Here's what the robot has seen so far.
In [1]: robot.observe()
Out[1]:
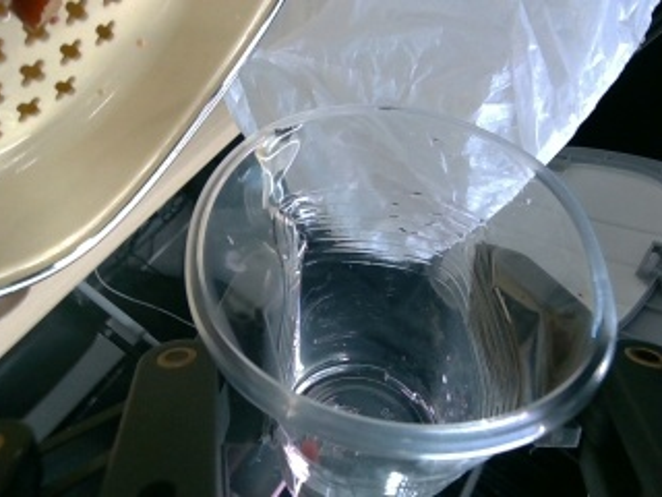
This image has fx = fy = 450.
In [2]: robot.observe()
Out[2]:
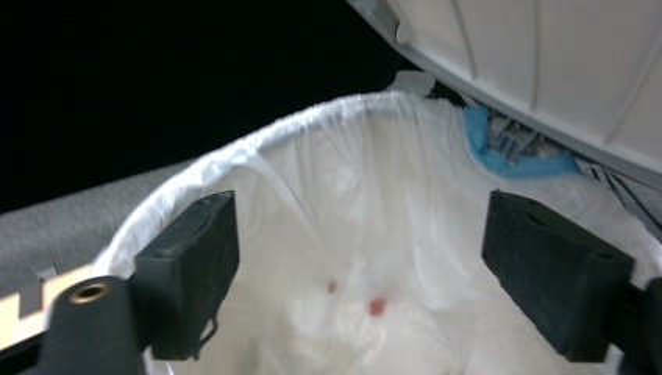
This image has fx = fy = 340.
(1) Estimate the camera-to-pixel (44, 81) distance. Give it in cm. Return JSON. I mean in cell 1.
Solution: {"result_cm": 21.8}
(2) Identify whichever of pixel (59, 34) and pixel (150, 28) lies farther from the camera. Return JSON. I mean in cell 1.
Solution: {"result": "pixel (150, 28)"}
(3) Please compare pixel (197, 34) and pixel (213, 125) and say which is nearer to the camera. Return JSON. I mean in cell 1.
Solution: {"result": "pixel (197, 34)"}
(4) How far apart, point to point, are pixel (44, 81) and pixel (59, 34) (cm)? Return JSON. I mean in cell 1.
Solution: {"result_cm": 2.4}
